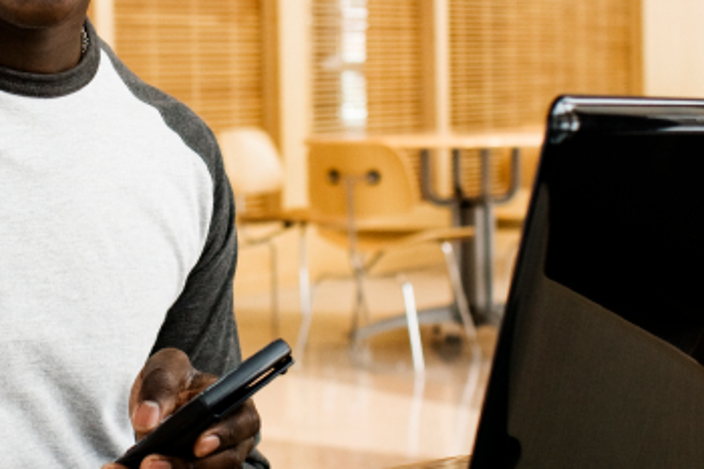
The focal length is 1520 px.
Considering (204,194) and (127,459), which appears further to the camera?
(204,194)

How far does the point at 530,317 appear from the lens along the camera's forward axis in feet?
2.33

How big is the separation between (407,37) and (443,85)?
0.35 meters

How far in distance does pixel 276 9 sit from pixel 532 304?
7.02m

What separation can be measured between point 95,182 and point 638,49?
9823 millimetres

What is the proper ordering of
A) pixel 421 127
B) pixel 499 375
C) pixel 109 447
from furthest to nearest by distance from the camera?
1. pixel 421 127
2. pixel 109 447
3. pixel 499 375

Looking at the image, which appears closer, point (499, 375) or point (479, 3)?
point (499, 375)

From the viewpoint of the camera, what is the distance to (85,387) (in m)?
1.22

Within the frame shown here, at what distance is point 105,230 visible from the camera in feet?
4.04

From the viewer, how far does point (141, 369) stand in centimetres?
120

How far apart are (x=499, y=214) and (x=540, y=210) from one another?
19.1 feet

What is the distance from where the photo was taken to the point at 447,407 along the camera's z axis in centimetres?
492

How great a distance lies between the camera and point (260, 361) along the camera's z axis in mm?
967

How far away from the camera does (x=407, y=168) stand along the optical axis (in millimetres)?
5581

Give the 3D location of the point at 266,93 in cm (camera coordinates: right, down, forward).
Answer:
(-43, -71, 770)

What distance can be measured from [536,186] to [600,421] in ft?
0.46

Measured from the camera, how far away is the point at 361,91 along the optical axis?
8.26 meters

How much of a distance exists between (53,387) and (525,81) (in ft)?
28.0

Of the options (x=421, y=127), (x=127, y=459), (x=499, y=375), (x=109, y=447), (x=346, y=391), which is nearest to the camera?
(x=499, y=375)

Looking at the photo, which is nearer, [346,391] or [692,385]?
[692,385]

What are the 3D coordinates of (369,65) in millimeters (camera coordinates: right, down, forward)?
(93, -919, 8324)

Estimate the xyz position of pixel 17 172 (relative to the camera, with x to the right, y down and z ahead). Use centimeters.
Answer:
(-27, -5, 119)

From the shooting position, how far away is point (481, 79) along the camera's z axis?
9178 mm
